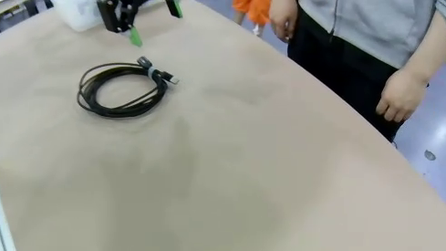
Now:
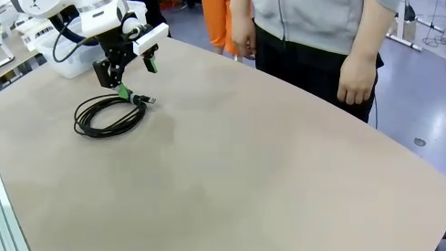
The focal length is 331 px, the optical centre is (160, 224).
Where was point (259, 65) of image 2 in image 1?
[292, 52]
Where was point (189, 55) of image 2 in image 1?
[220, 27]
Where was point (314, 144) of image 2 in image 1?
[354, 177]
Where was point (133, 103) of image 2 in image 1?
[151, 79]
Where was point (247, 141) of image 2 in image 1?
[281, 157]
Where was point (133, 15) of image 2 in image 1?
out of view
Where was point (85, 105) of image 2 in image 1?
[93, 72]
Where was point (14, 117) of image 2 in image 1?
[8, 69]
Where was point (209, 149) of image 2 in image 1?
[236, 158]
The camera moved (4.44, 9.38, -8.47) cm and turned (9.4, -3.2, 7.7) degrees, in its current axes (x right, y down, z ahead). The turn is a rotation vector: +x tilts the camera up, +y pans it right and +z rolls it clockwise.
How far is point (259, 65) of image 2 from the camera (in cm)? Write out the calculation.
In image 1: (292, 52)
Lens distortion: too large to triangulate
Depth ≈ 92.7 cm
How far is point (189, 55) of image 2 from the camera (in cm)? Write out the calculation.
In image 1: (220, 27)
Lens distortion: too large to triangulate
Depth ≈ 78.3 cm
